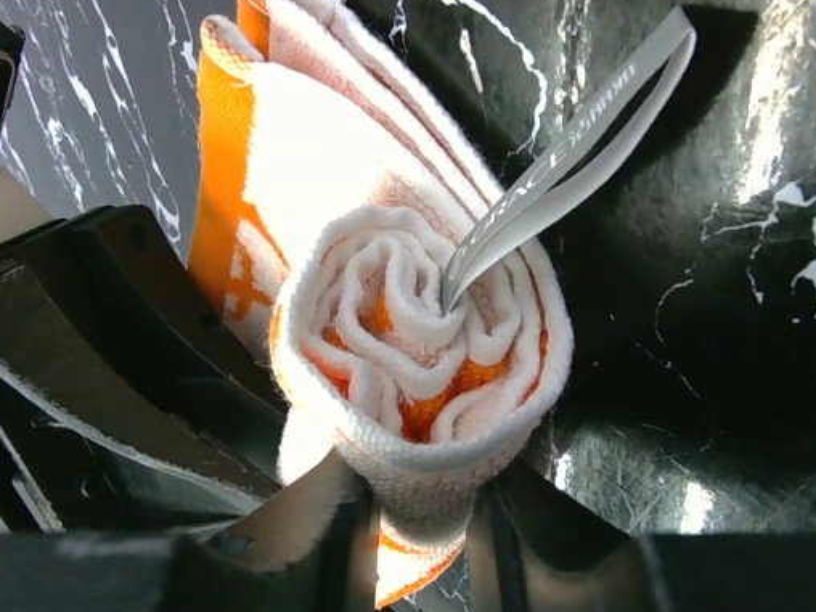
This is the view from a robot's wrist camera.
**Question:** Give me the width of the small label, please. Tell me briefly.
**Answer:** My estimate is 10 mm.

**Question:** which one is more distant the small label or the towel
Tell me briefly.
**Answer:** The towel is further.

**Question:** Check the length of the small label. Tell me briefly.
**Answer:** It's about 55 mm long.

